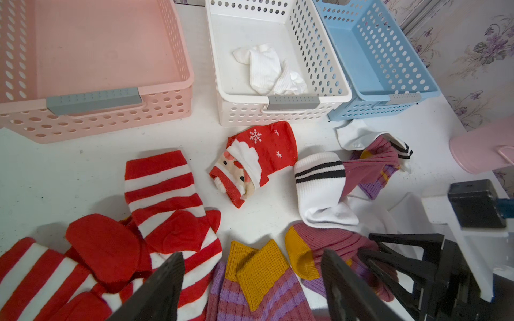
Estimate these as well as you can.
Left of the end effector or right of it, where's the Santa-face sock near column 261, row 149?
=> right
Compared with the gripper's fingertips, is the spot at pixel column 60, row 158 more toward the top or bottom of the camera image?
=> top
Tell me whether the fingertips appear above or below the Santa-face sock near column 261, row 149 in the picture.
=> below
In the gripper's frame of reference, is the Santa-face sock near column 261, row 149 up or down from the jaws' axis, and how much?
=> 3.3 cm down
